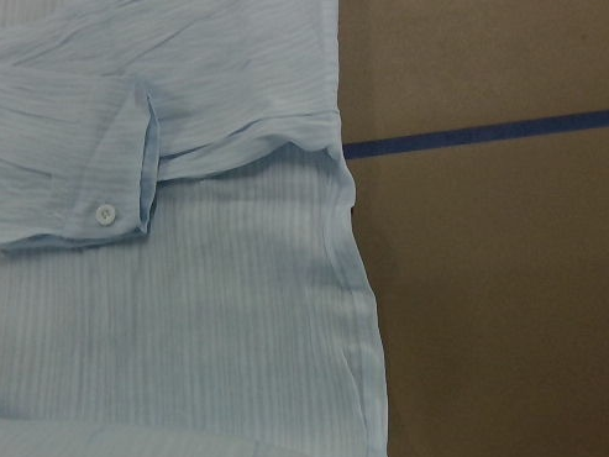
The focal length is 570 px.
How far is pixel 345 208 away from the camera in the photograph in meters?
0.33

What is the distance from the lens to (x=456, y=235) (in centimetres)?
32.4

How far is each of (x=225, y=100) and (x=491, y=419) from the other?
236mm

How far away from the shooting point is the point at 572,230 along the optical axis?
0.32 metres

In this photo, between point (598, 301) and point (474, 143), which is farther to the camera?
point (474, 143)

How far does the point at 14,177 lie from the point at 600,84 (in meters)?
0.36

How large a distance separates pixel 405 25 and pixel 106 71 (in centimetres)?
19.0

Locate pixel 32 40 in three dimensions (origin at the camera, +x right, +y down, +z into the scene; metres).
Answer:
(-0.179, -0.124, 0.377)

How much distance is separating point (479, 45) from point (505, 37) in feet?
0.05

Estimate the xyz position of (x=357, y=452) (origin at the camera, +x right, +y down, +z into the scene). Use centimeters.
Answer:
(2.8, 11.8, 29.8)

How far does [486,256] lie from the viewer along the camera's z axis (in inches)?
12.61

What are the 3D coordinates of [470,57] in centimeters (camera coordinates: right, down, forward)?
(9.9, -10.2, 34.6)

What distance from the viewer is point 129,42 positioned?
36.9cm

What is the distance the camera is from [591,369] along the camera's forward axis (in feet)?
0.99

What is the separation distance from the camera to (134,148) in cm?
34.6

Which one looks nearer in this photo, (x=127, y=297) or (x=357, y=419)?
(x=357, y=419)

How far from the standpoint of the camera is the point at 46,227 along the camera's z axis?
1.140ft

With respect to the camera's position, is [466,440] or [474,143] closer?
[466,440]

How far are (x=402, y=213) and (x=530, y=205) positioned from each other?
71 mm

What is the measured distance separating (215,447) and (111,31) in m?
0.28

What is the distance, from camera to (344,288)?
1.055 feet
